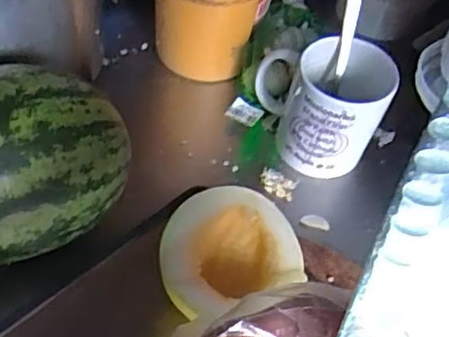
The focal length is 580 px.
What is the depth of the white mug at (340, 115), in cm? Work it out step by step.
Endpoints: (254, 84), (399, 84)
True size ≈ 12.9 cm
Size in the image = 399 − 254 = 145 px
Distance from the camera = focal length × true size / size in the image = 580 × 12.9 / 145 = 51.6 cm
